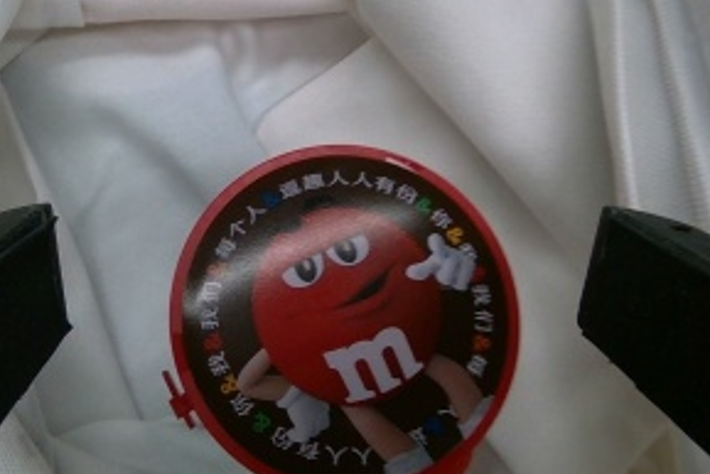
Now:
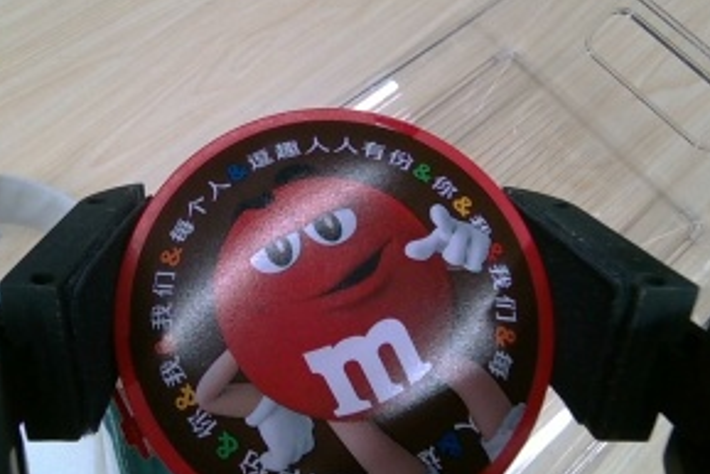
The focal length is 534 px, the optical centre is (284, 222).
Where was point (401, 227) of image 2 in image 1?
moved
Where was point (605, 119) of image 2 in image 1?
out of view
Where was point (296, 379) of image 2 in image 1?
moved
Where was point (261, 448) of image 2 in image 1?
moved
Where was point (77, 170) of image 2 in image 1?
out of view
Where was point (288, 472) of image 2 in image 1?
moved
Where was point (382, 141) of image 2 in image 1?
moved
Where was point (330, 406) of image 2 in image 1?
moved
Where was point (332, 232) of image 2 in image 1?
moved
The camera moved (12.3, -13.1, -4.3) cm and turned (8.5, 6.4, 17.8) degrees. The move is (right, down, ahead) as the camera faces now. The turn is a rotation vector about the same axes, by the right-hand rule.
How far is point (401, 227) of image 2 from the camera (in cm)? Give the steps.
Match in image 1: it moved, so can't triangulate
Depth by eye ≈ 8.4 cm
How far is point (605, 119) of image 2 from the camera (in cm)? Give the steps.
Match in image 1: out of view, so can't triangulate
Depth by eye ≈ 31.8 cm
